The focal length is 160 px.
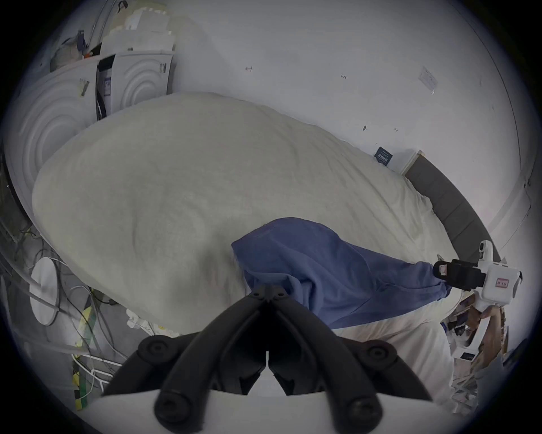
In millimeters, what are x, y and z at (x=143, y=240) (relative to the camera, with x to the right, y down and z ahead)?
(-172, 31, 169)

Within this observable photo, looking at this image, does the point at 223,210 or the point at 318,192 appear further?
the point at 318,192

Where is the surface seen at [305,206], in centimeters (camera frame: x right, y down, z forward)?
(6.8, -2.3, 31.8)

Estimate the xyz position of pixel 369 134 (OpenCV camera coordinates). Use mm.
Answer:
(799, -679, 1034)

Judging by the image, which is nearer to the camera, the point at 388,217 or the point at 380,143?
the point at 388,217

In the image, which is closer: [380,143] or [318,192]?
[318,192]

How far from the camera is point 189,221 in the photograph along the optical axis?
213 mm

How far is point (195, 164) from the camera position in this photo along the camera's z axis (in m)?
0.295

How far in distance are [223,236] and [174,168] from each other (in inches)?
7.17

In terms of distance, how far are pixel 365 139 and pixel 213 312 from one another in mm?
1449

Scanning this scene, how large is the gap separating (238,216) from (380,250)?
327 mm

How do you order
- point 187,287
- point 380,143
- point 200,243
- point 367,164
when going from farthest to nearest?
point 380,143, point 367,164, point 200,243, point 187,287

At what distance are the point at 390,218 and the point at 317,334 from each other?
546mm

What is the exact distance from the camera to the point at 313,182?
39.3 cm

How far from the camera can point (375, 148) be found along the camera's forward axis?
1104 millimetres

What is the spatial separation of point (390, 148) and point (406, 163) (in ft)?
0.864

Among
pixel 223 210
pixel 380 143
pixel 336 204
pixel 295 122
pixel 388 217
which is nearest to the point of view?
pixel 223 210

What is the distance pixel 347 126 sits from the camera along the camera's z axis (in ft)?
3.361

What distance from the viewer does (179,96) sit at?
663 mm

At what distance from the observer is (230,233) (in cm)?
22.4

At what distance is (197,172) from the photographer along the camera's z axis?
0.922 ft

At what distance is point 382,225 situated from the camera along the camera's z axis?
393 mm

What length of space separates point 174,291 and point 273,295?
0.133m
